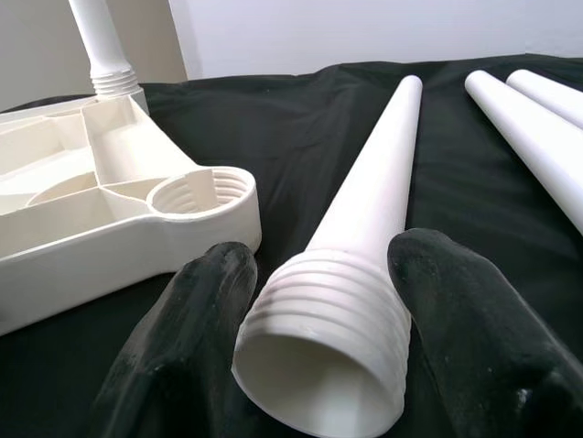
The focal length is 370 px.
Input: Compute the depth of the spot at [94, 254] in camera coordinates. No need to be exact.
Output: Roughly 0.16 meters.
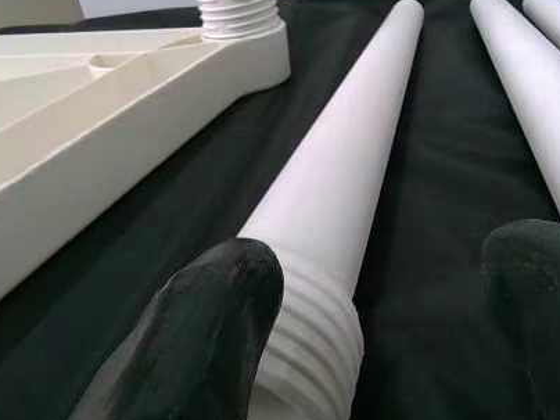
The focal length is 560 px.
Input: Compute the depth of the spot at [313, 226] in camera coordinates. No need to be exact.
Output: Roughly 0.16 meters.
